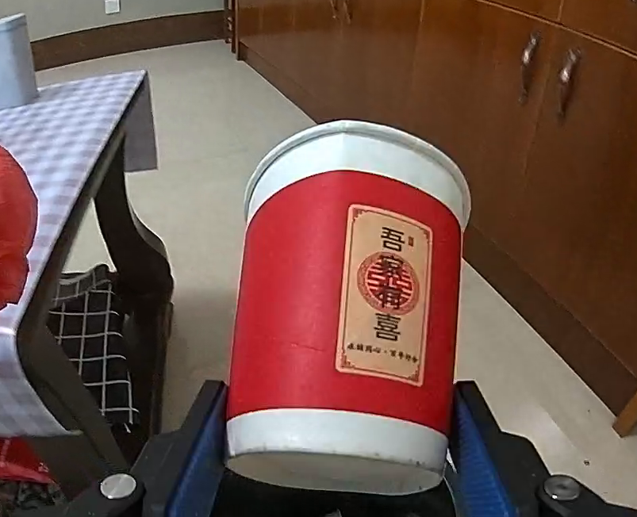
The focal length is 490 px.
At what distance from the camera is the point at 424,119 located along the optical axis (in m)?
1.04

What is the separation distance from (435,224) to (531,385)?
2.553 ft

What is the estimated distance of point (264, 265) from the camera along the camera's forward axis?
0.354 ft

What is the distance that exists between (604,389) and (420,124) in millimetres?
687

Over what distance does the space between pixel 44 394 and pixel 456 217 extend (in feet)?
0.90

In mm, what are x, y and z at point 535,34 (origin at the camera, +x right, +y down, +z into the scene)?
(352, -371, 684)

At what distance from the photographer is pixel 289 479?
0.343ft

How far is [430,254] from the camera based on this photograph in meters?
0.11

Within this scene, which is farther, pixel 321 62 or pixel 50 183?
pixel 321 62

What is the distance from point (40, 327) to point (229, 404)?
9.16 inches

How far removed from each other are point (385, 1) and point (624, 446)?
1077 mm

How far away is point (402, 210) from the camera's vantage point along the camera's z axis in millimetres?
107

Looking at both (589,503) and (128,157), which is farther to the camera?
(128,157)

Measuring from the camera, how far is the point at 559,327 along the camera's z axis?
0.80 m

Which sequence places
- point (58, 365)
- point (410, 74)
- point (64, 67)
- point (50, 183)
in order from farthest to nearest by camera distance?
point (64, 67) → point (410, 74) → point (50, 183) → point (58, 365)

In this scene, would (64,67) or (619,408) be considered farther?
(64,67)

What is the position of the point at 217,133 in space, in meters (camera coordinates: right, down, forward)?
(-0.334, -0.412, 1.552)

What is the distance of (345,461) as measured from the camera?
0.277 feet

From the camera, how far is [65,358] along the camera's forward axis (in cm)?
35.5

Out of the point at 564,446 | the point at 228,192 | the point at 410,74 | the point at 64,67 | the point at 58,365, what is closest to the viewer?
the point at 58,365

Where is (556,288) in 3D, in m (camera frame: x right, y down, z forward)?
(0.420, 0.052, 0.788)

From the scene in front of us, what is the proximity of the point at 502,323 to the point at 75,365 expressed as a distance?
0.75 metres

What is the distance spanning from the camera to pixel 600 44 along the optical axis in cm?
57.4
